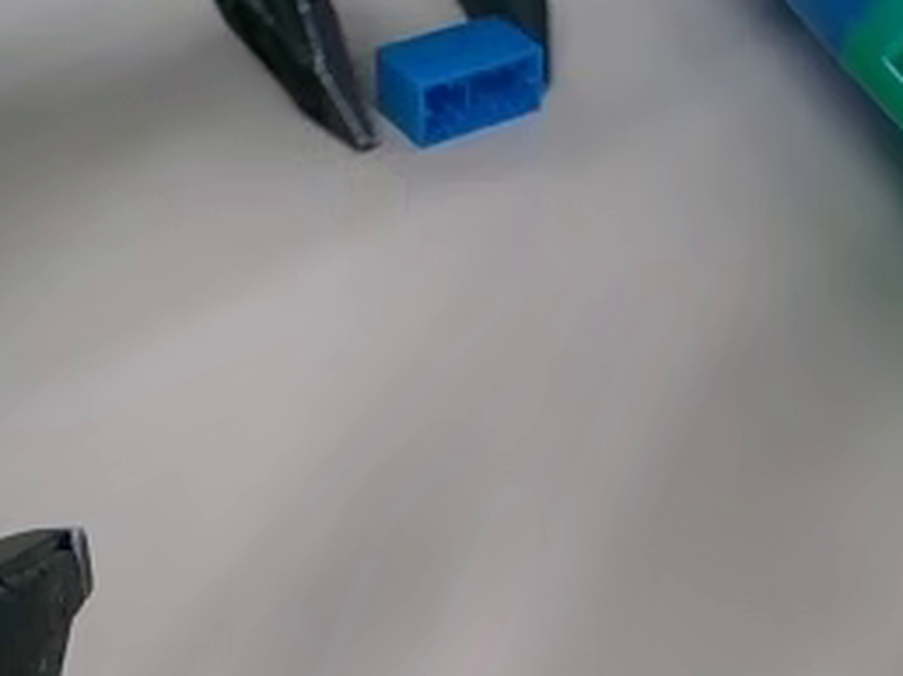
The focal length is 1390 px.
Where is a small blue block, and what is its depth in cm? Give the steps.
Pixel: (463, 78)
Opposite edges: (384, 105), (540, 53)
Apparent size = √((540 − 384)² + (105 − 53)²) = 164 px
Real size ≈ 3.5 cm
Depth = focal length × real size ÷ apparent size = 1390 × 3.5 ÷ 164 = 29.7 cm
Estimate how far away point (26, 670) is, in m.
0.091
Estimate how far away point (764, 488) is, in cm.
22.6
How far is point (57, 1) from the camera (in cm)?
33.6
